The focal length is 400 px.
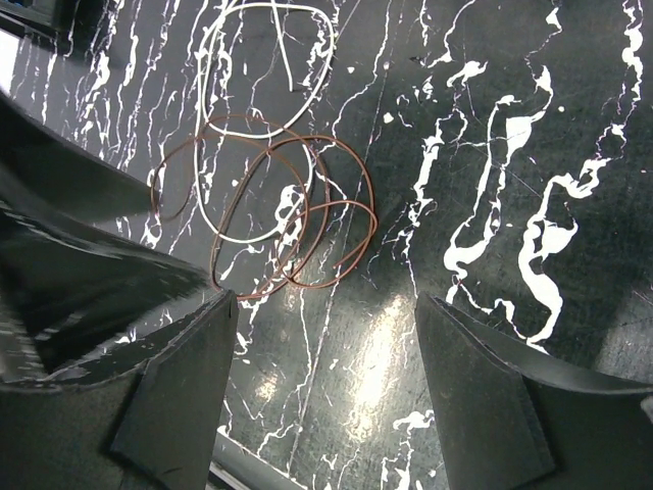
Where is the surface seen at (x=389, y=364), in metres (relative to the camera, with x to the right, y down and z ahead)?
(0.036, 0.072, 0.248)

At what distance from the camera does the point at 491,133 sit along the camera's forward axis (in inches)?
8.90

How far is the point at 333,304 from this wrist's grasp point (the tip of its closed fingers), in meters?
0.123

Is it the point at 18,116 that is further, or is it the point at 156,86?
the point at 156,86

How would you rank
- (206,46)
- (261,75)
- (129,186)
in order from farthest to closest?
(206,46) → (261,75) → (129,186)

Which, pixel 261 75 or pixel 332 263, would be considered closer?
pixel 332 263

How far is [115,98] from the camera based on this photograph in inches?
16.69

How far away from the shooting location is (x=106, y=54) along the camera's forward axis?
0.440 metres

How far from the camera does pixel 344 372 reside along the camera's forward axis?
26.3 cm

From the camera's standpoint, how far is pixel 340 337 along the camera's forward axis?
26.7 centimetres

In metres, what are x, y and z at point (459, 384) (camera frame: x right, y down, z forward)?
(0.032, 0.034, 0.100)

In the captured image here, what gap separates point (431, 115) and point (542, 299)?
125 millimetres

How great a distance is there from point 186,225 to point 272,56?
15.9 centimetres

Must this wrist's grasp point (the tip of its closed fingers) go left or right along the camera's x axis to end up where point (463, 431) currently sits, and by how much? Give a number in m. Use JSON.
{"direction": "right", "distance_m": 0.034}

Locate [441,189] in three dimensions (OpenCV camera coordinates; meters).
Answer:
(0.066, -0.036, 0.239)

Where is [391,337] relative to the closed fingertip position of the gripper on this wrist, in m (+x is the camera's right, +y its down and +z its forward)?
(0.040, 0.035, 0.099)

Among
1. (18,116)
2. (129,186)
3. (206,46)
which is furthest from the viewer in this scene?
(206,46)

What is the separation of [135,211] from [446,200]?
0.189 m

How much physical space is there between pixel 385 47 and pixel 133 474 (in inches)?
10.63

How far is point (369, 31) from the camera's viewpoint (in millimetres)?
271

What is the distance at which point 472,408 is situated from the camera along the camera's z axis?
0.296ft

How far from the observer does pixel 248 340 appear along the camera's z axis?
0.307 m

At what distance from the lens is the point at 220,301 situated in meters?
0.129

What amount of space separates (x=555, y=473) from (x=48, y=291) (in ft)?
0.550

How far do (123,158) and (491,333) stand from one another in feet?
1.361

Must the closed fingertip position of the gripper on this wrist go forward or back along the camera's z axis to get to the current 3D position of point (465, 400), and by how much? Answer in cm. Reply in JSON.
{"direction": "back", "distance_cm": 5.4}

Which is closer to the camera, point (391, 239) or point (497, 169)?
point (497, 169)
